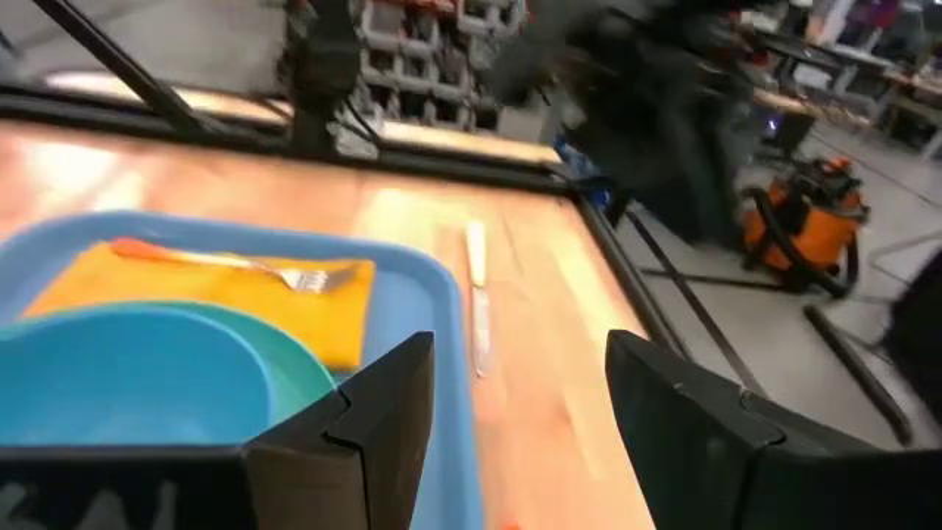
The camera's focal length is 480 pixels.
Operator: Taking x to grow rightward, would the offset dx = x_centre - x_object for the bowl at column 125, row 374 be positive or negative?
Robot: positive
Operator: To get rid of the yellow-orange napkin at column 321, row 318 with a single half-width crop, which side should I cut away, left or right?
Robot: left
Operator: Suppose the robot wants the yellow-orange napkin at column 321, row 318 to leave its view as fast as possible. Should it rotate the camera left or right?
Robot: right
